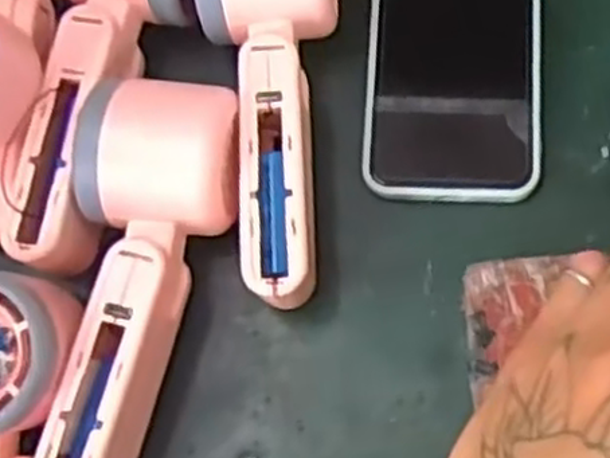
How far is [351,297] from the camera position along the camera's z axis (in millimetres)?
381

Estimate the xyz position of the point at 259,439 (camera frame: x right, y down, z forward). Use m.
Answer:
(-0.016, 0.082, 0.373)

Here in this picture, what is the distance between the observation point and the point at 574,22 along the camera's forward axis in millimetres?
393

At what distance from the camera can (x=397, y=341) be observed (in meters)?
0.376

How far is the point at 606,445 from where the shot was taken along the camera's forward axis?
25.2 centimetres

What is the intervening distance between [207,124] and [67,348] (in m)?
0.095

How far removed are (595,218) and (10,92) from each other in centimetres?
23.7

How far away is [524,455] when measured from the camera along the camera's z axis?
10.74 inches

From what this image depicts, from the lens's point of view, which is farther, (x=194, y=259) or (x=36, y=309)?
(x=194, y=259)

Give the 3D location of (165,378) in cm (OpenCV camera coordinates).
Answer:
(-5.3, 5.8, 37.9)

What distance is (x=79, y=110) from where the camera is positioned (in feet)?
1.229

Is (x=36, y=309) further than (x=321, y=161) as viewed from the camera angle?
No

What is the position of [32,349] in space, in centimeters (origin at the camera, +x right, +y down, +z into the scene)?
(-9.2, 4.1, 33.9)

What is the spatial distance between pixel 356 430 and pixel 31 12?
215 mm

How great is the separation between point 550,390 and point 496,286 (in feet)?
0.195

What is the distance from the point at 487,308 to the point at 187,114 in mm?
134

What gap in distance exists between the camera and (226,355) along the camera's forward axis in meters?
0.378

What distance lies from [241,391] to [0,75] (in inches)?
6.08

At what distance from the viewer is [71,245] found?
0.373m

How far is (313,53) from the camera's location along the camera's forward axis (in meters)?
0.396
